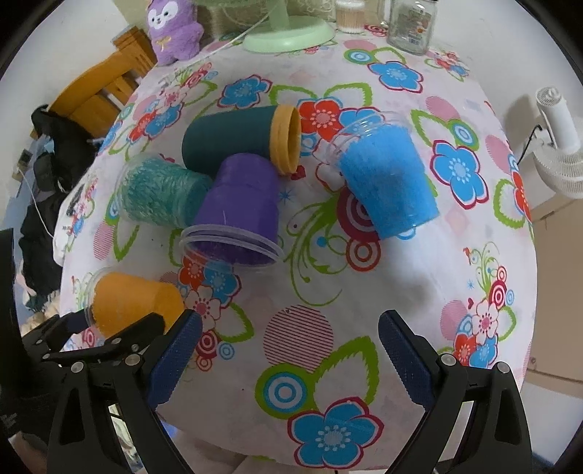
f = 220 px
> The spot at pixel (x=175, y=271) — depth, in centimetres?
20.5 cm
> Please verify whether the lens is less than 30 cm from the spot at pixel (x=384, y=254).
yes
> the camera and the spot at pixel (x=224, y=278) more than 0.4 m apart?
no
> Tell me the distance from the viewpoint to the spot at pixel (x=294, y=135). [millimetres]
190 mm
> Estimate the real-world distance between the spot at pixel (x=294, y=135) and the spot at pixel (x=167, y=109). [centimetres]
25.0 cm
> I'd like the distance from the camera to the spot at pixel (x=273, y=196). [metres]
0.161 m
